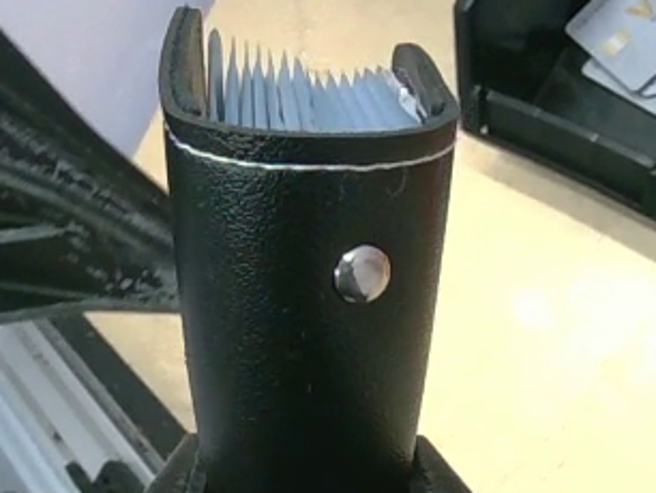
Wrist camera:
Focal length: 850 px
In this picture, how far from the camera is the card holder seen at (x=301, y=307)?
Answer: Around 93 mm.
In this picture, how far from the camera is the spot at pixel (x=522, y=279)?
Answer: Around 413 mm.
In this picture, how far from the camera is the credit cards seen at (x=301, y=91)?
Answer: Around 117 mm.
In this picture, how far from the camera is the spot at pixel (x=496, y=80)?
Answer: Around 409 mm.
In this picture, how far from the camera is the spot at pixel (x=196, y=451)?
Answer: Around 131 mm.
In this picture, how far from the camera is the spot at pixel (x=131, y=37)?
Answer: Around 636 mm.
